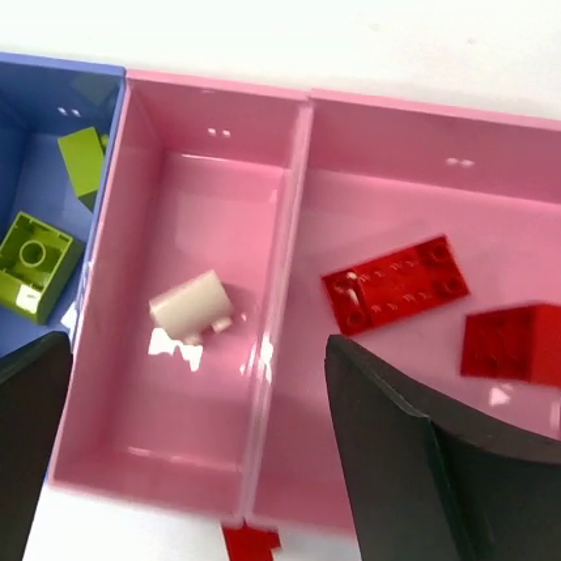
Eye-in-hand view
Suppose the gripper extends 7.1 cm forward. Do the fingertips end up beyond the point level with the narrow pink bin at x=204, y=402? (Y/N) Y
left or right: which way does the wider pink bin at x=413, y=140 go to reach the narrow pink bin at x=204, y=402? left
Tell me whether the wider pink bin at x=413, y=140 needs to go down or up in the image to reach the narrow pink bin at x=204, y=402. down
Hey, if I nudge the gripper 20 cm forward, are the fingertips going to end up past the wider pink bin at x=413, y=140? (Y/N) Y
